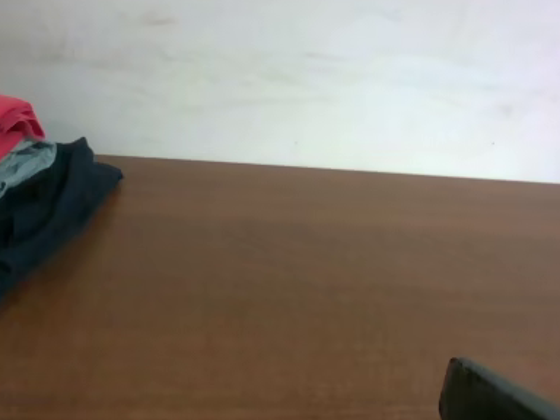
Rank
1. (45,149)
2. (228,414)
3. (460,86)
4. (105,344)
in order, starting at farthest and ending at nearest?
1. (460,86)
2. (45,149)
3. (105,344)
4. (228,414)

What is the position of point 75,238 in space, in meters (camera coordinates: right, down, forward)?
(-0.193, 0.027, 0.423)

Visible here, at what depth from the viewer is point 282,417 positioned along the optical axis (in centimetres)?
29.2

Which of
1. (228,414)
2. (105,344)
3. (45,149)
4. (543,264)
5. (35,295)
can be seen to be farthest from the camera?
(543,264)

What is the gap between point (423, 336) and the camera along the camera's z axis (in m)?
0.383

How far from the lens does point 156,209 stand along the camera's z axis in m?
0.493

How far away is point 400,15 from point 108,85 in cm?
35.5

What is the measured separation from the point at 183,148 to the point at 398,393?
406 mm

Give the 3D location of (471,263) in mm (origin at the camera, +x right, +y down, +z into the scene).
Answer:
(185, 52, 491)

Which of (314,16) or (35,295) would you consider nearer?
(35,295)

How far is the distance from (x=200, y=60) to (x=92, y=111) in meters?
0.150

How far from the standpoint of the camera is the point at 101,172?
1.610 ft

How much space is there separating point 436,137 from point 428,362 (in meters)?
0.376

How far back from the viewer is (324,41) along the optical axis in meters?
0.575

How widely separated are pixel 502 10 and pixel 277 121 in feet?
0.943

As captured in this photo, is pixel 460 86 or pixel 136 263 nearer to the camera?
pixel 136 263

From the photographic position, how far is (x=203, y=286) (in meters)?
0.392

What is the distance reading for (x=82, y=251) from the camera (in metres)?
0.407

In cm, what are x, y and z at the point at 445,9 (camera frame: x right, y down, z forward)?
(18.9, -23.2, 58.0)

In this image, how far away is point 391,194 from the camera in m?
0.608

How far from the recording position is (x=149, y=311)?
1.167 ft

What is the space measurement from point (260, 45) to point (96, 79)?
20.1 centimetres

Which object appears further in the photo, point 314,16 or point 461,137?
point 461,137
